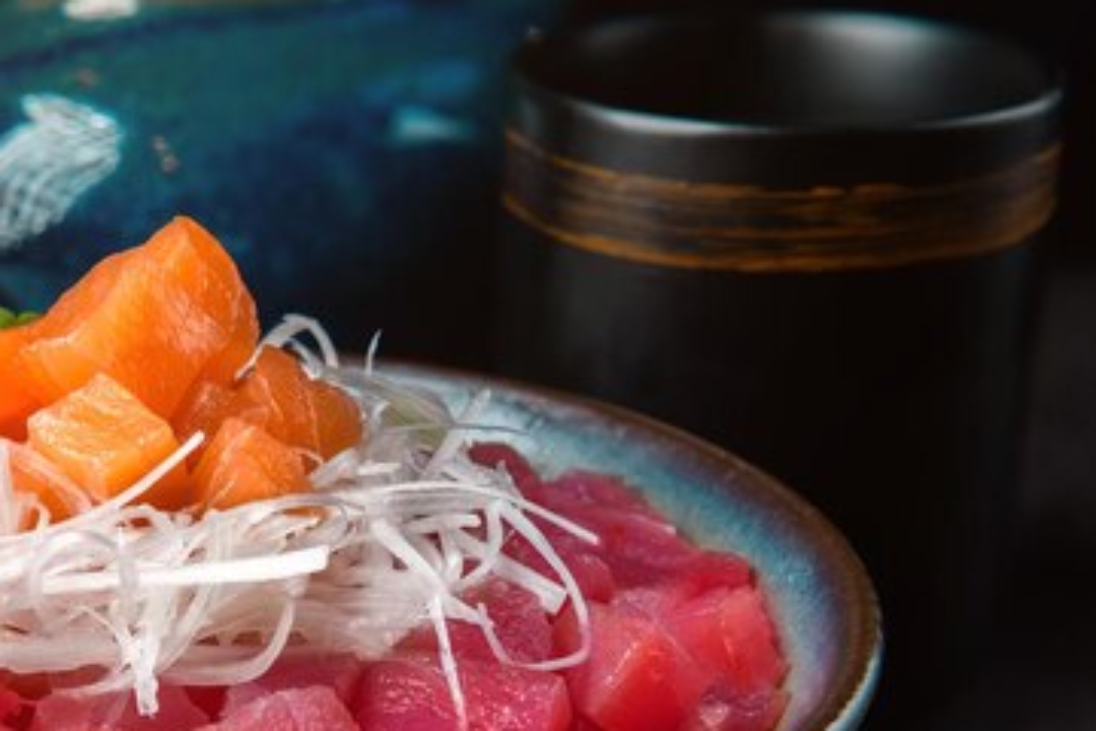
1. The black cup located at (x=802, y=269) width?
Around 7.5 cm, I'd say.
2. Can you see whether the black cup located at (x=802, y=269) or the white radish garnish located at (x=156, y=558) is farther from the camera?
My answer is the black cup.
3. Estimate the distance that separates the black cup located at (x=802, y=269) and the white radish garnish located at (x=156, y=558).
About 14.1 cm, straight-line.
